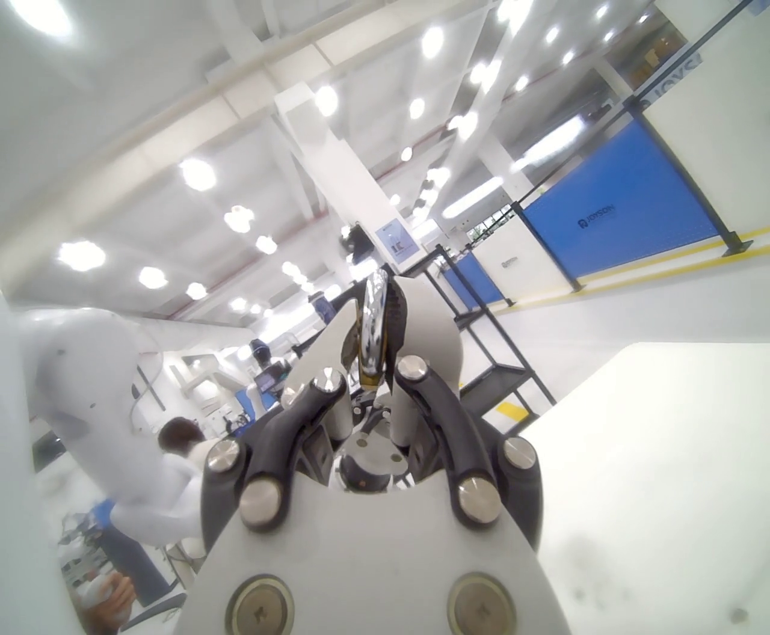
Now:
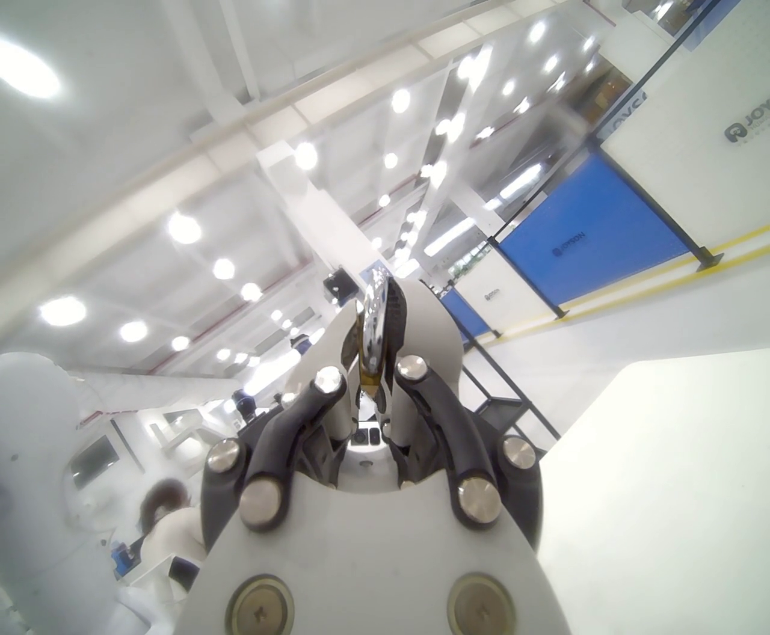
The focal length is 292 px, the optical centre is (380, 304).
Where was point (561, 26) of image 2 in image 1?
out of view
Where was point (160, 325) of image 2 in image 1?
[177, 272]
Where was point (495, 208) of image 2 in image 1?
[524, 168]
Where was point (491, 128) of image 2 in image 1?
[527, 79]
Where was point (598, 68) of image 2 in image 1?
[652, 20]
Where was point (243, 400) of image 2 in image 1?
[260, 349]
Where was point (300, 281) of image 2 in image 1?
[315, 235]
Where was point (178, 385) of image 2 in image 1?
[196, 329]
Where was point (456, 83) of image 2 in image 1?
[495, 25]
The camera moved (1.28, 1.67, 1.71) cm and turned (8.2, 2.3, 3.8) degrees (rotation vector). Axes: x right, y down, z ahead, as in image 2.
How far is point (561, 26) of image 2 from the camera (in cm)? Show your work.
Match in image 1: out of view, so can't triangulate
Depth by eye: about 378.3 cm
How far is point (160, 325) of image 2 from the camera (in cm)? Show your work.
Match in image 1: (177, 272)
Lens distortion: small
Without the rotation = (177, 272) rotated by (-8.2, -2.3, -3.8) degrees = (159, 328)
Shift in y = 328 - 325 = 3 px, too small to triangulate
Depth by eye: about 431.8 cm
